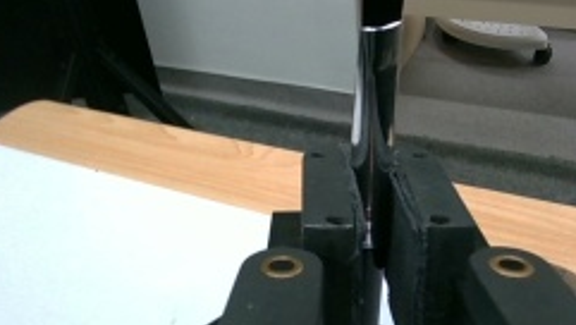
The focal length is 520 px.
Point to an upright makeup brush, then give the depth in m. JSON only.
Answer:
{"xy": [374, 46], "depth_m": 0.088}

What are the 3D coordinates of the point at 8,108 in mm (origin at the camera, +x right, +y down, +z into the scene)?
(-750, -145, 1437)

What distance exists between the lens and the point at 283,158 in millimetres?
447

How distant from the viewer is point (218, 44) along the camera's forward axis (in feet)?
5.332

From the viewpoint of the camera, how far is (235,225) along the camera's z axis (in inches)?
14.15

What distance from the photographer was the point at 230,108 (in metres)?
1.658

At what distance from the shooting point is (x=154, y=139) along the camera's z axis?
19.50 inches

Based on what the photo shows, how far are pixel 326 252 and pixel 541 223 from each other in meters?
0.321

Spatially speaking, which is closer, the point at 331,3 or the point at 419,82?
the point at 331,3

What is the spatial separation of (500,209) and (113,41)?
4.484 ft

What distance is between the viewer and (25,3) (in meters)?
1.380

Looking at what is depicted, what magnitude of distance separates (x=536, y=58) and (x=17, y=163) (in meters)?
1.632

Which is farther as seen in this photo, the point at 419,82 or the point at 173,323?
the point at 419,82

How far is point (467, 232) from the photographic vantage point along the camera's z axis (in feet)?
0.244

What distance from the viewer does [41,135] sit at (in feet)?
1.730

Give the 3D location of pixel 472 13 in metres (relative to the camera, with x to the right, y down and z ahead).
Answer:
(0.459, -0.372, 1.259)

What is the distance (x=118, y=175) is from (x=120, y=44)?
1154mm

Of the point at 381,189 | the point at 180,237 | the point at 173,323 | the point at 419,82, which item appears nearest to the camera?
the point at 381,189
